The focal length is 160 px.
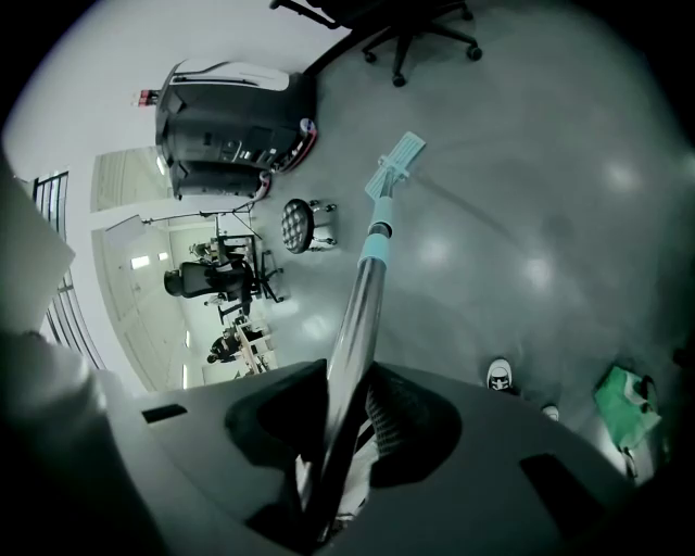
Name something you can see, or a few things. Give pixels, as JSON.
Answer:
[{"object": "metal handle", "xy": [364, 281]}]

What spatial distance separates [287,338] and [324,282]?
4.457 ft

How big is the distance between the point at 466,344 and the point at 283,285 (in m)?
1.719

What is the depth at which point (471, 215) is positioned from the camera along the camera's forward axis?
1.665 feet

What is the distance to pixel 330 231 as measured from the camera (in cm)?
105.2

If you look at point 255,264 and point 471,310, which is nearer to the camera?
point 471,310

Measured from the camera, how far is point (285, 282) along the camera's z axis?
5.676 feet

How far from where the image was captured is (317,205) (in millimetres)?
1089

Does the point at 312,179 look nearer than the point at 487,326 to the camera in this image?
No

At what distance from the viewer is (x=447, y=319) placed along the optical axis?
0.648 metres

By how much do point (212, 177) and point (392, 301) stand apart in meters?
1.958

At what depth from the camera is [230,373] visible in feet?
16.913

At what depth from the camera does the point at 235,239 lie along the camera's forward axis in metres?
2.222

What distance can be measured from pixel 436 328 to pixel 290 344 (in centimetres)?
196.3

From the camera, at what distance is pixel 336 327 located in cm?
123.1

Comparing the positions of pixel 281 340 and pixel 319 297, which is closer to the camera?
pixel 319 297

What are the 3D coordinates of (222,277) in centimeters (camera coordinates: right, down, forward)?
(-123.4, -2.2, 138.0)

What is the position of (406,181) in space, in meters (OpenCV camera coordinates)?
(0.263, -0.439, 0.649)
